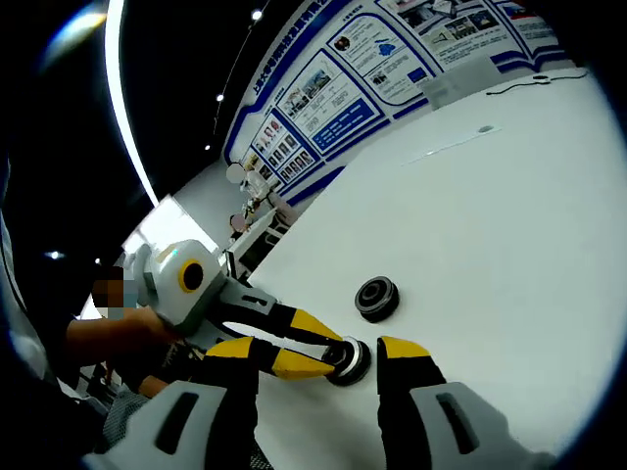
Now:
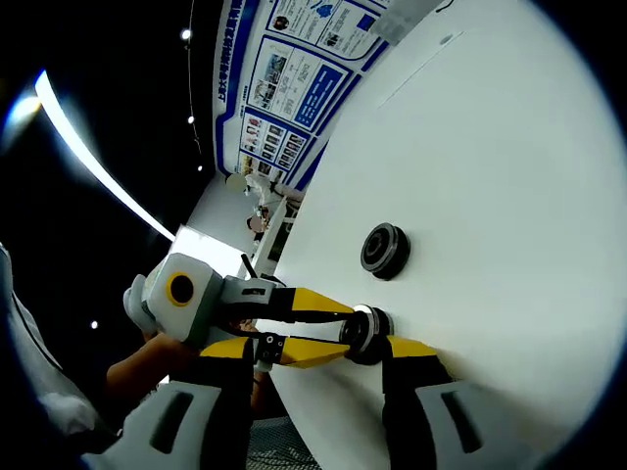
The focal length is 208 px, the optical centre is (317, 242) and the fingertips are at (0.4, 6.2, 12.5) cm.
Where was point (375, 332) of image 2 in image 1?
[357, 361]
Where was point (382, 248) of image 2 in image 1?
[378, 296]
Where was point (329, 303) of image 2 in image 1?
[323, 328]
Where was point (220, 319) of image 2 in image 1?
[214, 315]
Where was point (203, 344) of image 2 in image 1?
[193, 333]
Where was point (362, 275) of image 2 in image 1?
[353, 312]
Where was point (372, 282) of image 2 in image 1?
[360, 321]
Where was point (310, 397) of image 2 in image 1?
[279, 410]
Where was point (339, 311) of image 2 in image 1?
[330, 337]
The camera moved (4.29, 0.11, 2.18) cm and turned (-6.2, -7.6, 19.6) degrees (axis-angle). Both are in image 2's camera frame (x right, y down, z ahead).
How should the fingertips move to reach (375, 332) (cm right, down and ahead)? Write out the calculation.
Same point in image 1: (357, 361)
Lens distortion: too large to triangulate
Depth by eye ~ 12.0 cm
Right of the camera ~ 3.7 cm
Down from the camera ~ 5.7 cm
Offset = (right, down, depth) - fingertips = (3.7, 5.7, 12.0) - (0.4, 6.2, 12.5) = (3.3, -0.5, -0.5) cm
If I closed now, would that point be between the fingertips? maybe
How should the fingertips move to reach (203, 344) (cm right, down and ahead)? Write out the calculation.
Same point in image 1: (193, 333)
Lens distortion: too large to triangulate
Depth by eye ~ 14.3 cm
Right of the camera ~ -9.8 cm
Down from the camera ~ 8.7 cm
Offset = (right, down, depth) - fingertips = (-9.8, 8.7, 14.3) - (0.4, 6.2, 12.5) = (-10.2, 2.5, 1.8) cm
If I closed now, would that point be between the fingertips? no
